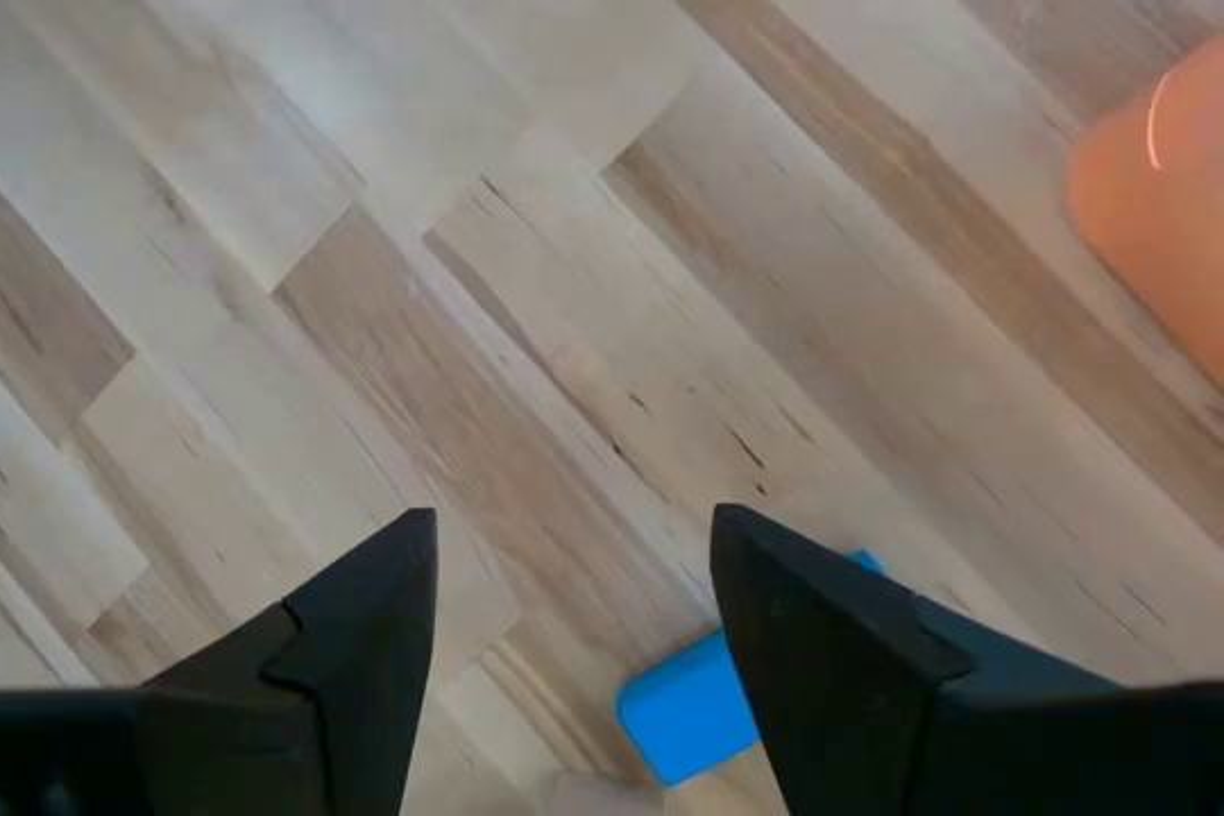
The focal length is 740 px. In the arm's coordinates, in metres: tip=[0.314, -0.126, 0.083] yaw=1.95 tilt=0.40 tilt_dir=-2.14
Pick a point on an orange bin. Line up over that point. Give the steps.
Orange bin: at (1145, 184)
Where the gripper would land: (632, 465)
Gap right in the picture ≈ 0.097 m
Gap up in the picture ≈ 0.059 m
Picture right, in the arm's axes = (cos(yaw), sin(yaw)) = (cos(1.95), sin(1.95)) = (-0.370, 0.929)
Picture up, in the arm's axes = (-sin(yaw), cos(yaw)) = (-0.929, -0.370)
Move = gap right · picture right + gap up · picture up = 0.097 · (-0.370, 0.929) + 0.059 · (-0.929, -0.370) = (-0.091, 0.068) m
Goal = tip + move = (0.314, -0.126) + (-0.091, 0.068) = (0.223, -0.058) m
Length of the move = √((-0.091)² + 0.068²) = 0.114 m
Lined up before the move (within 0.02 m)? 0.114 ≥ 0.02, so no
